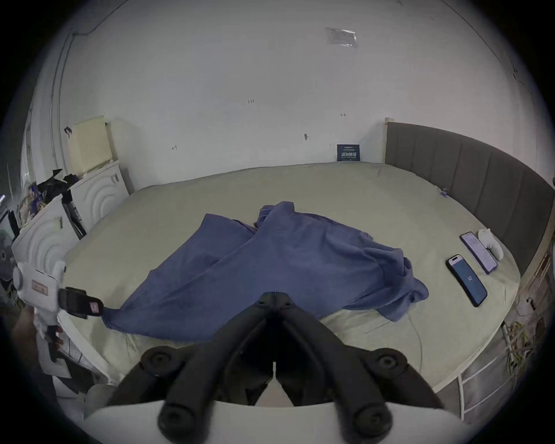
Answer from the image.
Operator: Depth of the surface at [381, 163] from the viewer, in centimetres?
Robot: Approximately 92.0 centimetres
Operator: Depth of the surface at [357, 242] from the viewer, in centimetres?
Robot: Approximately 33.0 centimetres
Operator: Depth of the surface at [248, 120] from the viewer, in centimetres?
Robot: Approximately 94.6 centimetres
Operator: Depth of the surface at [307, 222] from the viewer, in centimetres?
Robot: Approximately 41.1 centimetres
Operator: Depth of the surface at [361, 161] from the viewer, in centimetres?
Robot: Approximately 100.5 centimetres
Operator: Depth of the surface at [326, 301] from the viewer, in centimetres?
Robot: Approximately 24.3 centimetres
